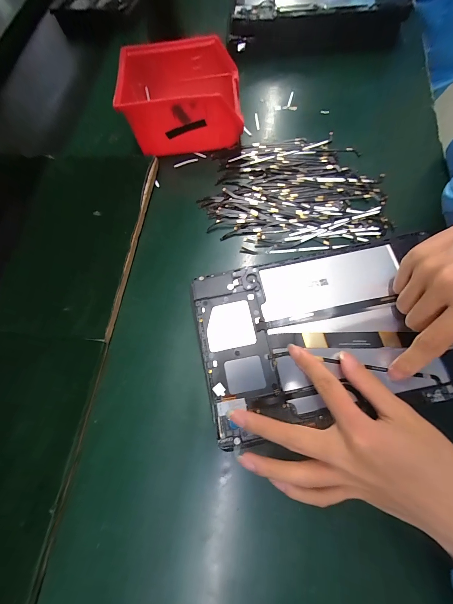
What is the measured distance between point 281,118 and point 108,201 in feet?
0.846

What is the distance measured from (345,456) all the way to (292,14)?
543 millimetres

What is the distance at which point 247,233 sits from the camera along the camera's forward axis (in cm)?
29.5

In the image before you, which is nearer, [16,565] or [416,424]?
[416,424]

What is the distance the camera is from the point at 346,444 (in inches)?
6.85

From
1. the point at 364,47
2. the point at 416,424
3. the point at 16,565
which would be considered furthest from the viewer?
the point at 364,47

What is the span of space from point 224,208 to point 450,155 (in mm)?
258

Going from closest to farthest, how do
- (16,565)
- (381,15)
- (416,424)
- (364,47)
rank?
(416,424), (16,565), (381,15), (364,47)

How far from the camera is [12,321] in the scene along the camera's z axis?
272mm

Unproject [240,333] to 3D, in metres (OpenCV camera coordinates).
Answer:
(0.013, 0.029, 0.235)

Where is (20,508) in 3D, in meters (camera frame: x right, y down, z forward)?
(-0.171, 0.171, 0.213)

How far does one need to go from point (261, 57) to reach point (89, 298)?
43.0 centimetres

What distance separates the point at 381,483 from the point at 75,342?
0.277 meters

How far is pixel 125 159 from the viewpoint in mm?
334

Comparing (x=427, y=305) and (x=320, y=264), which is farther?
(x=320, y=264)

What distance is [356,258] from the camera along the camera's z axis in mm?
259

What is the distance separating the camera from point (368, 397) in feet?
0.644

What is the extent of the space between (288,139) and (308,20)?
18.8 cm

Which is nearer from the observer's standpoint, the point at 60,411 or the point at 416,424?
the point at 416,424

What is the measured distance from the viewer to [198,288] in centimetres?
24.6

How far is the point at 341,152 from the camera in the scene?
0.323 meters

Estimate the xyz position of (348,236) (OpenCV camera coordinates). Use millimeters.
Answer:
(134, -71, 283)

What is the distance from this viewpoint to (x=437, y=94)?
65.0 centimetres
